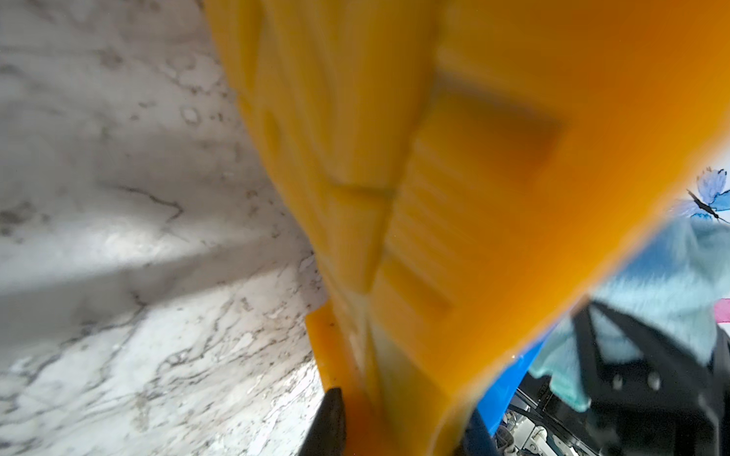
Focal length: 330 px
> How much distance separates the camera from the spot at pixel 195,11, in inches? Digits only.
2.8
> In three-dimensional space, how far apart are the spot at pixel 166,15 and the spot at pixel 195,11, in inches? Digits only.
0.2
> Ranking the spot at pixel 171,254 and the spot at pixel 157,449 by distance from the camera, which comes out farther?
spot at pixel 157,449
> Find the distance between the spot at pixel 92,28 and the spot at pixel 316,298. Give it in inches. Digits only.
4.1
